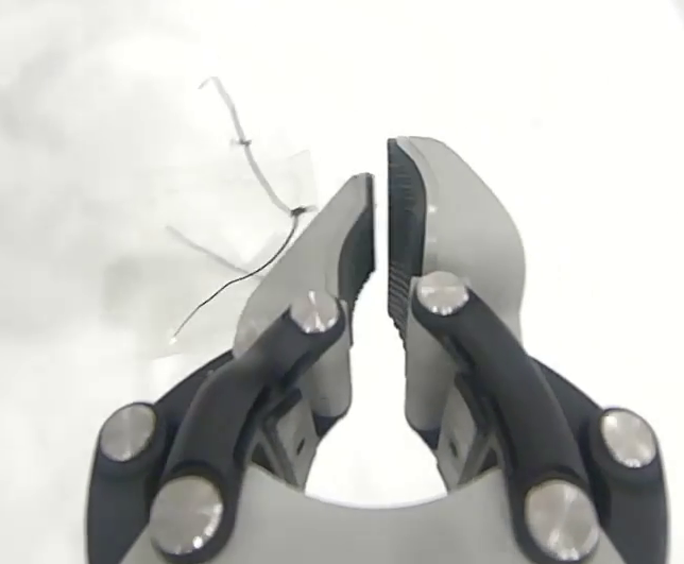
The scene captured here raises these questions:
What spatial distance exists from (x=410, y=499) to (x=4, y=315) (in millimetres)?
250

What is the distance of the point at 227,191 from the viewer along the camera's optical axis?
11.96 inches

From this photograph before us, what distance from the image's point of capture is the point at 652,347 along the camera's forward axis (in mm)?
364

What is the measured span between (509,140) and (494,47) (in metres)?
0.074

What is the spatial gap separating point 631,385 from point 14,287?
0.393 meters

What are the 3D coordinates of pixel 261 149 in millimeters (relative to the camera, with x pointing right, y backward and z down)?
(-48, -308, -83)

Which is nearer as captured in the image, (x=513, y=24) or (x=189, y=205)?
(x=189, y=205)

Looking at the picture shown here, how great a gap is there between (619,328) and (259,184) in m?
0.268

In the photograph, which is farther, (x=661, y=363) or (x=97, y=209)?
(x=661, y=363)

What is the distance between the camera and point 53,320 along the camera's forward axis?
283 millimetres

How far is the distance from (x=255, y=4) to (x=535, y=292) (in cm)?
27.2

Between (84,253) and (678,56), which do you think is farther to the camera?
(678,56)

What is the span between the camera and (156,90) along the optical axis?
29.5 centimetres

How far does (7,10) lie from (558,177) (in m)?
0.381

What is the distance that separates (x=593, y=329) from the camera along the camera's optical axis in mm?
354

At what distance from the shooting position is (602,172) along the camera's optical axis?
360 millimetres

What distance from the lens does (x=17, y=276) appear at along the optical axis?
279mm

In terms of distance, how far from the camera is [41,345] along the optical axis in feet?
0.925

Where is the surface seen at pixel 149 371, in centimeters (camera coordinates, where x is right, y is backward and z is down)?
(-10.4, -29.4, 4.8)

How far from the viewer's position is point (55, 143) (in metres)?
0.282

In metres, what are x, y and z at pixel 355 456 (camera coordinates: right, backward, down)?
(0.010, -0.317, 0.099)
